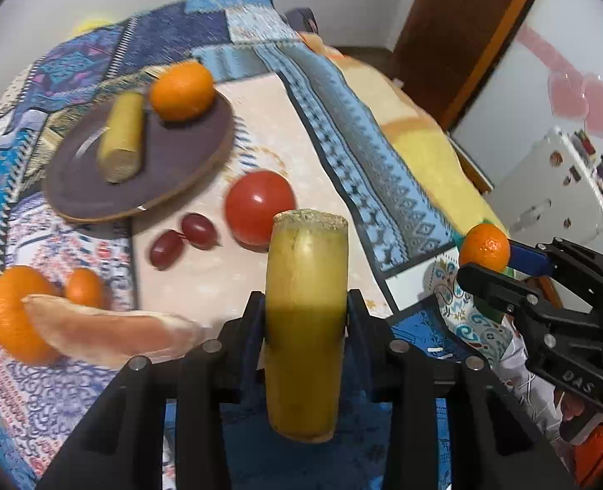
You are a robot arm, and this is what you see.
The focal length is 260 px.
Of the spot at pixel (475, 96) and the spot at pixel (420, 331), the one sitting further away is the spot at pixel (475, 96).
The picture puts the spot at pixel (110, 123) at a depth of 0.156 m.
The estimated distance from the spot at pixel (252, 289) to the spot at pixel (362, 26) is 2.052 m.
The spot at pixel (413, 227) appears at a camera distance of 0.198 m.
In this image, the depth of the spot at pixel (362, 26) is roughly 1.329 m.
